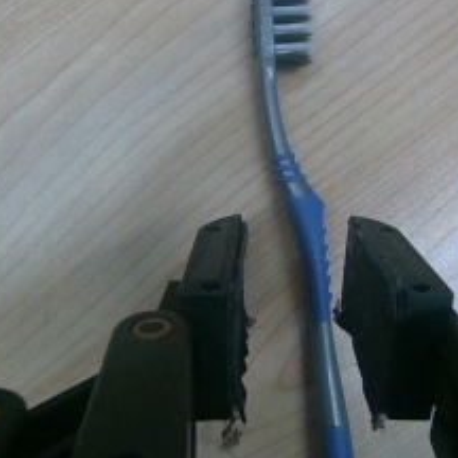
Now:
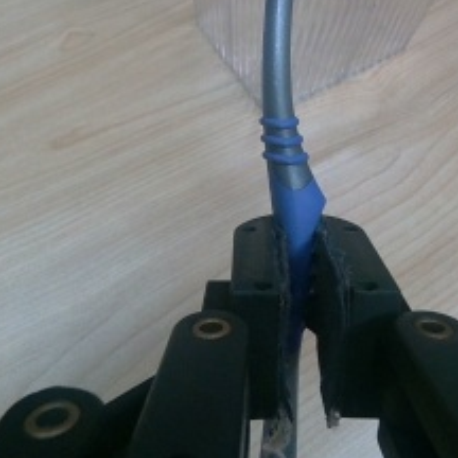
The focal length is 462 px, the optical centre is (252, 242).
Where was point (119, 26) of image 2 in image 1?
out of view
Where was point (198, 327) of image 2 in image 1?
on the gripper
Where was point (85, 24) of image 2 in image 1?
out of view
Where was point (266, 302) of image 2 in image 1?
on the gripper
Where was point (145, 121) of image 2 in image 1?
out of view
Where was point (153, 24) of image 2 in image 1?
out of view
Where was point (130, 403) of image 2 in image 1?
on the gripper
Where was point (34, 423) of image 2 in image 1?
on the gripper
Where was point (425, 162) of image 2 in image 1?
out of view
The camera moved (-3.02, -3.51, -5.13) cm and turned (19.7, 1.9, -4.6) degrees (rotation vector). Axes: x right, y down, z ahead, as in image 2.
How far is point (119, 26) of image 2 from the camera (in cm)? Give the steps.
In image 1: out of view, so can't triangulate
Depth ≈ 26.1 cm
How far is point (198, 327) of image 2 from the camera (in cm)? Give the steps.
In image 1: it moves with the camera, so can't triangulate
Depth ≈ 7.3 cm
